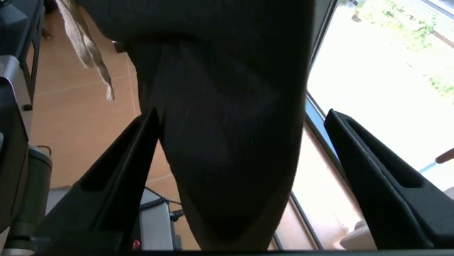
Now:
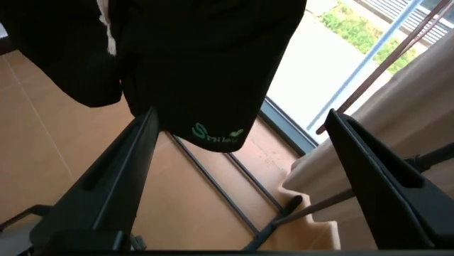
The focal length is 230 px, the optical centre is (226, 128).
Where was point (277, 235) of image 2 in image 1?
out of view
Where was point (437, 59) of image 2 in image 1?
out of view
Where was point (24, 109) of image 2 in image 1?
[123, 96]
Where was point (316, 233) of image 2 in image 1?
out of view
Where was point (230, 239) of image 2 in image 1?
out of view
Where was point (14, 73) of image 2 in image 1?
[126, 67]
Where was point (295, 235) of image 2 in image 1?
out of view
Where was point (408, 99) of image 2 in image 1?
out of view
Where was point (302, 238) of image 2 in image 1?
out of view
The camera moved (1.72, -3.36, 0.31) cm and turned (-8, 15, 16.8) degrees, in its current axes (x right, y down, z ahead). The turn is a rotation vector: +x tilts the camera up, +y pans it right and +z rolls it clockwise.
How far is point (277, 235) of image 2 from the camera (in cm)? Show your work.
Same point in image 1: out of view, so can't triangulate
Estimated depth ≈ 102.9 cm
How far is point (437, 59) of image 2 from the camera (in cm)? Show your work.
Same point in image 1: out of view, so can't triangulate
Estimated depth ≈ 40.9 cm
